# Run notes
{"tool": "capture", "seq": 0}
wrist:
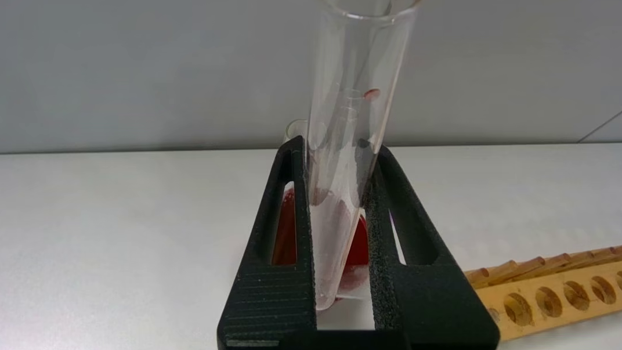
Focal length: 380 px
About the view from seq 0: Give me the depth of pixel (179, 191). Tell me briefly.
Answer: Maybe 13.6 inches.
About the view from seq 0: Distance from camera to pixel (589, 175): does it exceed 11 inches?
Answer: Yes
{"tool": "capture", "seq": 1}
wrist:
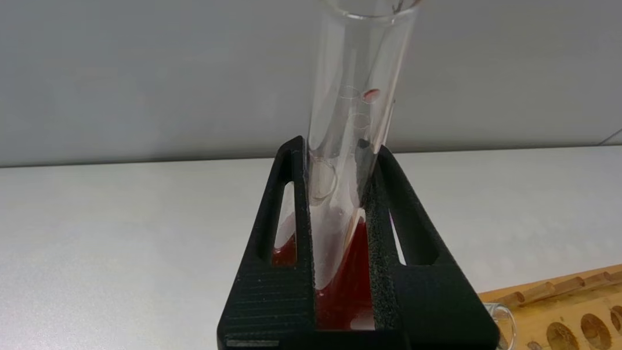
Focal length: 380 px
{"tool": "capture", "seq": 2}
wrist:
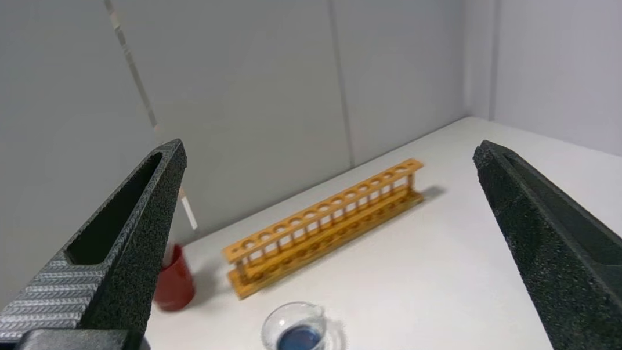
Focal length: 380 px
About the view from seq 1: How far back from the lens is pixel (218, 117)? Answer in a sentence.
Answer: I'd say 12.1 inches.
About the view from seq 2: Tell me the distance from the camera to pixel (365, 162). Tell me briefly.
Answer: Close to 37.3 inches.
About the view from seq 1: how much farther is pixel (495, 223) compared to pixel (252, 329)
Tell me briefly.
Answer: Approximately 12.7 inches.
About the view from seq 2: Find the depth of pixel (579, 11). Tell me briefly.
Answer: 28.1 inches.
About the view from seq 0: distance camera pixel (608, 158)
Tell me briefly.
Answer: Close to 21.6 inches.
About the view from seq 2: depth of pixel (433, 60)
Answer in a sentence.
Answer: The camera is 36.6 inches from pixel (433, 60).
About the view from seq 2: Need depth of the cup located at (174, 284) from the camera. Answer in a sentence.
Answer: The cup located at (174, 284) sits about 23.8 inches away.
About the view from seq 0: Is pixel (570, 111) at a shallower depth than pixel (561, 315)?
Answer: No
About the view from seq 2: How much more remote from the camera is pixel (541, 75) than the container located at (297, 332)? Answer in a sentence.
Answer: Pixel (541, 75) is 11.3 inches farther back.
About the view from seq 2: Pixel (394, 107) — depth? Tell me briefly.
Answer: Approximately 36.4 inches.
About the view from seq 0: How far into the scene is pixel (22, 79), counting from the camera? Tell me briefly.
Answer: Somewhere near 10.2 inches.
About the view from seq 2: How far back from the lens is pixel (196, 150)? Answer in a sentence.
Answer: That's 28.5 inches.
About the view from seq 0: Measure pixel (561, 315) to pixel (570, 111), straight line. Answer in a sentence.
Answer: My estimate is 12.1 inches.
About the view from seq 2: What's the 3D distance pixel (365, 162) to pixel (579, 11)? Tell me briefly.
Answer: Around 20.6 inches, point to point.
